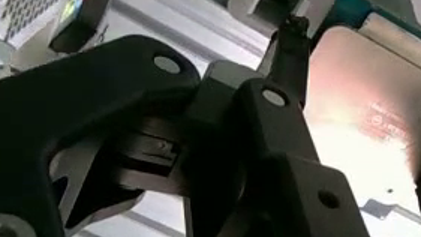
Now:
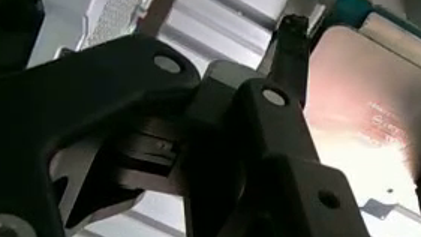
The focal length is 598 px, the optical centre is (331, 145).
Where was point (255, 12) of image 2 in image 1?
out of view
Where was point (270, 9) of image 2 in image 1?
out of view
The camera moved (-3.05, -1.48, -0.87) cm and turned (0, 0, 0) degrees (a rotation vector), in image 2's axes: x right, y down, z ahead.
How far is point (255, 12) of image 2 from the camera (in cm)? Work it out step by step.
Same point in image 1: out of view, so can't triangulate
Estimated depth ≈ 39.1 cm
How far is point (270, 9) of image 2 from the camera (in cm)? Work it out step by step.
Same point in image 1: out of view, so can't triangulate
Estimated depth ≈ 39.0 cm
